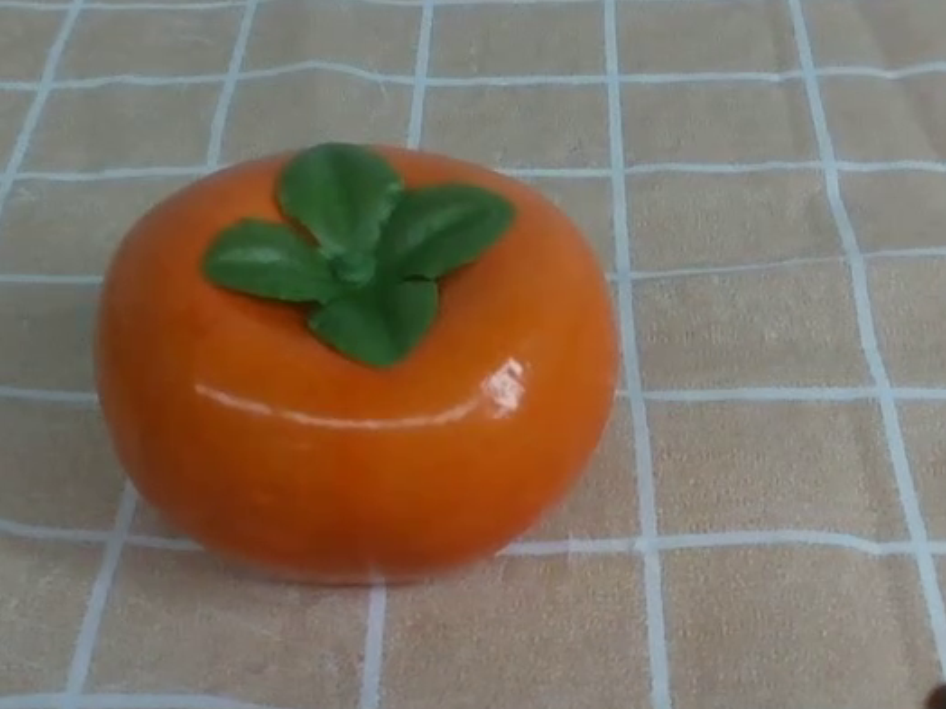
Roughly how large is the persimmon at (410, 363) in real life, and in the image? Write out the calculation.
True size ≈ 8.8 cm
Edges: (94, 363), (618, 363)
Apparent size = 618 − 94 = 524 px
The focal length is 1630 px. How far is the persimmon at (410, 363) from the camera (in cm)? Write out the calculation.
Depth = focal length × true size / apparent size = 1630 × 8.8 / 524 = 27.4 cm
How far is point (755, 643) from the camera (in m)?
0.278
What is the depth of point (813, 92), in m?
0.403
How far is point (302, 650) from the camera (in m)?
0.282
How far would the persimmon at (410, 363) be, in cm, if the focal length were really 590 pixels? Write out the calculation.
Depth = focal length × true size / apparent size = 590 × 8.8 / 524 = 9.9 cm
